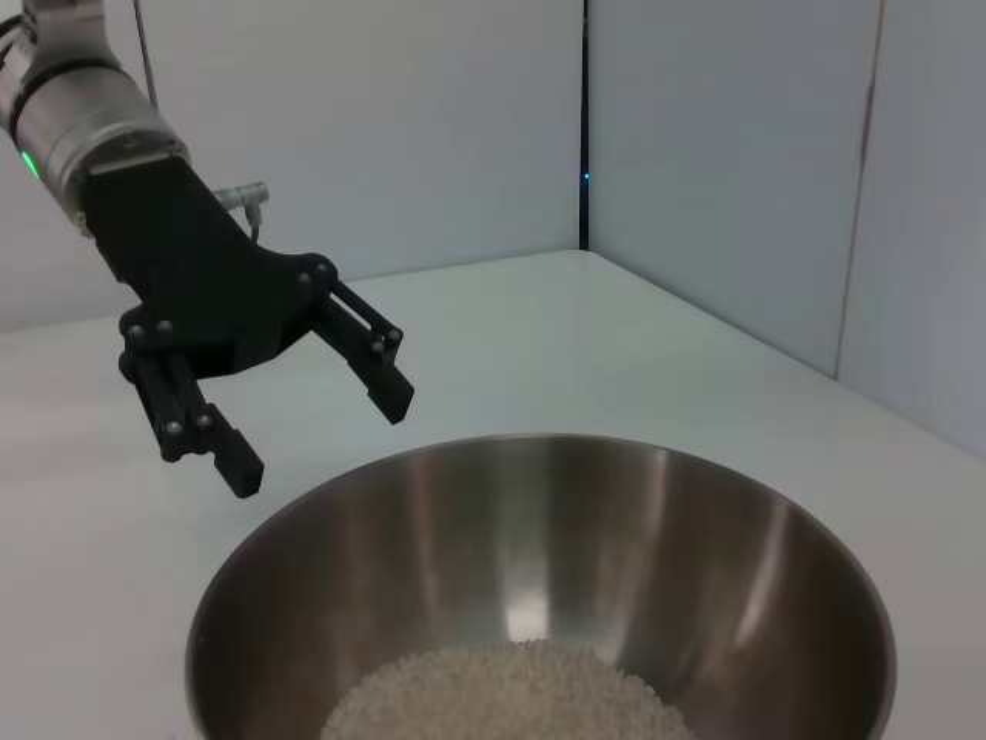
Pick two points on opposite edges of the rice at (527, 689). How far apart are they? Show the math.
Actual size ≈ 12.1 cm
Edges: (353, 689), (652, 689)
Apparent size = 652 - 353 = 299 px
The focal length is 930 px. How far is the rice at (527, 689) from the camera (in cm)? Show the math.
Distance from the camera = focal length · actual size / apparent size = 930 · 12.1 / 299 = 37.6 cm
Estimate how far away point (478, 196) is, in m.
0.923
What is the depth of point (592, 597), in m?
0.403
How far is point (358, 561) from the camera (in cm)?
38.7
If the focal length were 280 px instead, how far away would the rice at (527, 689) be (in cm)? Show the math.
Distance from the camera = focal length · actual size / apparent size = 280 · 12.1 / 299 = 11.3 cm
